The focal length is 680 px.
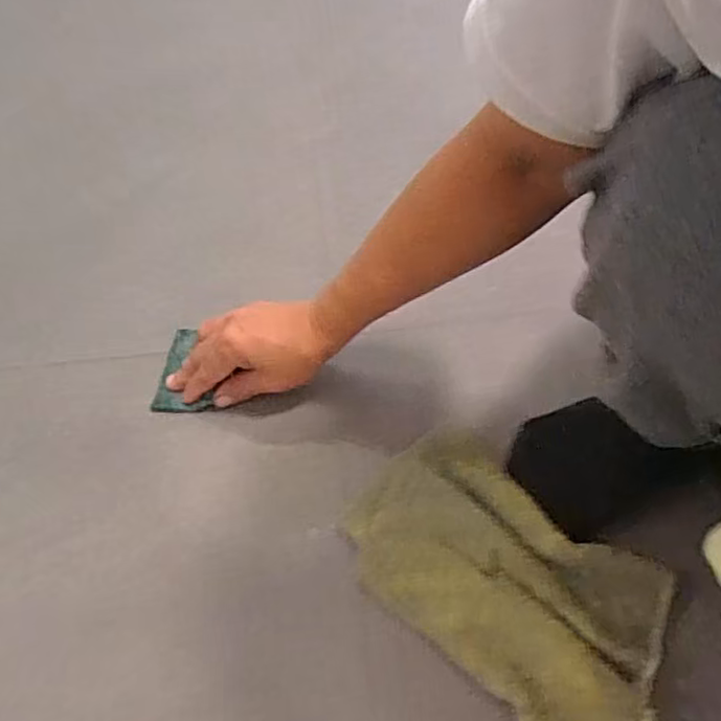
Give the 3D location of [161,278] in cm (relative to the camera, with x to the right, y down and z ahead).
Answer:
(-16.7, -6.9, 58.7)

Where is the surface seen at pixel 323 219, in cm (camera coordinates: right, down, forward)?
(-3.4, -13.4, 64.4)

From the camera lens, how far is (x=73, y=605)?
17.14 inches

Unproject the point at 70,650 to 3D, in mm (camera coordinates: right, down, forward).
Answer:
(-170, 171, 422)

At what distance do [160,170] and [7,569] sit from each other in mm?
382

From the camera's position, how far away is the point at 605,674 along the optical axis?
373mm

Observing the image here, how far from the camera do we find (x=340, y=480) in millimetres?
480

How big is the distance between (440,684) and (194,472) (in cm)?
21.6

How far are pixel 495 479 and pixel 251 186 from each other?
367mm

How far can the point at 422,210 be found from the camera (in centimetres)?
40.1

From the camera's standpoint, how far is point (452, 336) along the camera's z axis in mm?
551

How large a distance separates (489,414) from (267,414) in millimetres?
166

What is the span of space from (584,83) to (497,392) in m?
0.31

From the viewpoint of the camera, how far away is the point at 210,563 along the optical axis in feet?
1.48

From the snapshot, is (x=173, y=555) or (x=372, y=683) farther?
(x=173, y=555)

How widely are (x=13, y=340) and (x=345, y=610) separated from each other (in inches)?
13.50

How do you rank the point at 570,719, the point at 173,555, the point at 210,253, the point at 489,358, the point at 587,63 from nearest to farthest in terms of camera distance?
the point at 587,63 < the point at 570,719 < the point at 173,555 < the point at 489,358 < the point at 210,253

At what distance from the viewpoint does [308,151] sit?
2.243 ft

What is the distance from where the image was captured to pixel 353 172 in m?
0.67

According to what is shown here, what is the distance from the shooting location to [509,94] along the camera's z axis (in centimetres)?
25.7

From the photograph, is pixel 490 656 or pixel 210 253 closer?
pixel 490 656

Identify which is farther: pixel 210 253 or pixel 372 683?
pixel 210 253

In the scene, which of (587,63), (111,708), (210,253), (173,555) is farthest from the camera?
(210,253)
